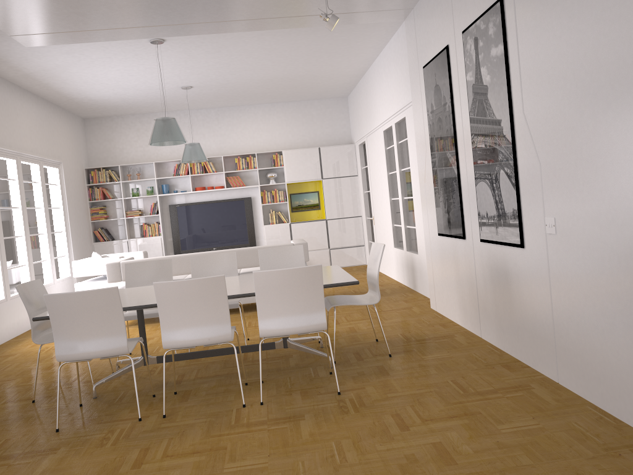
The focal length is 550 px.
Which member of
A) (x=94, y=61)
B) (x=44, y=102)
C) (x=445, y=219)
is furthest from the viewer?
(x=44, y=102)

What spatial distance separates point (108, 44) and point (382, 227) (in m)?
5.05

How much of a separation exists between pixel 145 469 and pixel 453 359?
2458mm

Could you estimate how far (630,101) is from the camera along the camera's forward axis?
266 cm

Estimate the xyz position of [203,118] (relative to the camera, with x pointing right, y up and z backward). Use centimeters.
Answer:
(-231, 220, -1121)

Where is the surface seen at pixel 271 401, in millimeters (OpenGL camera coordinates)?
(-313, -1222, -3828)

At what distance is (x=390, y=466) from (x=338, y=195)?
8589mm

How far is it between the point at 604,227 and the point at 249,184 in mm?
8834

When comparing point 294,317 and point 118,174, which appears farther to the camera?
point 118,174

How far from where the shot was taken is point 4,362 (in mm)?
5812

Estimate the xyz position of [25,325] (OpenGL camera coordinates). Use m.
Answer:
(-3.97, -1.36, -7.49)

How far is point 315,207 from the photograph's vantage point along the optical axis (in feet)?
37.4

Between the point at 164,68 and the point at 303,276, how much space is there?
5.36 metres

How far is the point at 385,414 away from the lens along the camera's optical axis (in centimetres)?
340

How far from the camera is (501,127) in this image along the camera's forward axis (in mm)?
4039

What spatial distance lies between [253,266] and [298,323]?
351 centimetres

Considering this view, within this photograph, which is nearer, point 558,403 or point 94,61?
point 558,403

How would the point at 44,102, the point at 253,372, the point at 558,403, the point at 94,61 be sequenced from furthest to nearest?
the point at 44,102 > the point at 94,61 > the point at 253,372 > the point at 558,403

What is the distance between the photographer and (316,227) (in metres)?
11.1

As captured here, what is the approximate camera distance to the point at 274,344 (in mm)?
4736

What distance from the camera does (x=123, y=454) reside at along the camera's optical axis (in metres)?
3.19

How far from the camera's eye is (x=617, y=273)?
2.89m

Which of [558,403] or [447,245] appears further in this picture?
[447,245]
